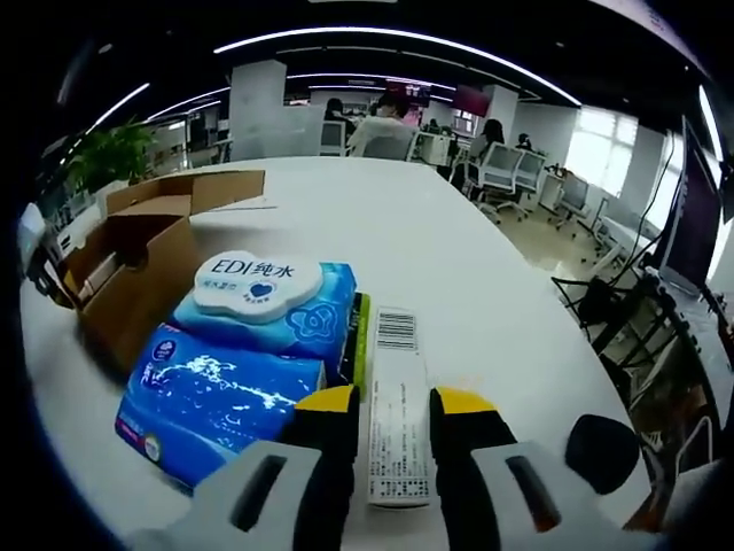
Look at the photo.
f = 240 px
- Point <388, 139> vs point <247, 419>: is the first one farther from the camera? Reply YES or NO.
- YES
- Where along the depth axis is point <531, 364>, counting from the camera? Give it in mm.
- approx. 203 mm
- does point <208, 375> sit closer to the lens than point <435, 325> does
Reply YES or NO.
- YES
